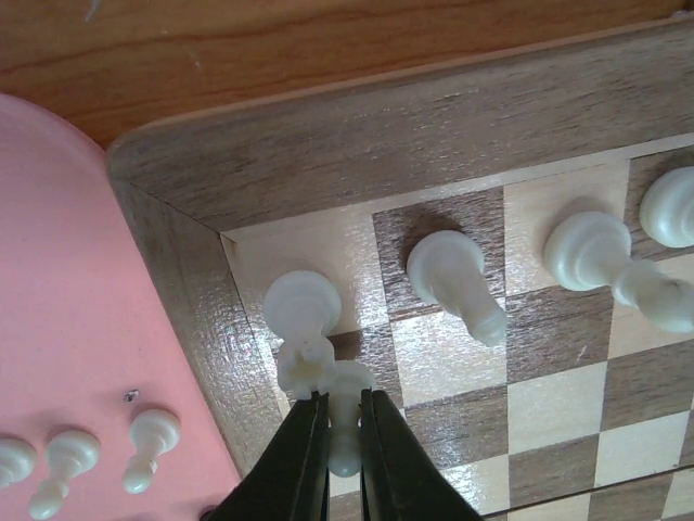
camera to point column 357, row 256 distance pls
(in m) about 0.099m
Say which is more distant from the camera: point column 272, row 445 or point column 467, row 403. point column 467, row 403
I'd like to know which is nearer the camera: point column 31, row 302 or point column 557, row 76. point column 557, row 76
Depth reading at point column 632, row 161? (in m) about 0.097m
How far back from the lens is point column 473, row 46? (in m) about 0.105m
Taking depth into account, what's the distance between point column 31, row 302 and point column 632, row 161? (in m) about 0.159m
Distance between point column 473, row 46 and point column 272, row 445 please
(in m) about 0.101m
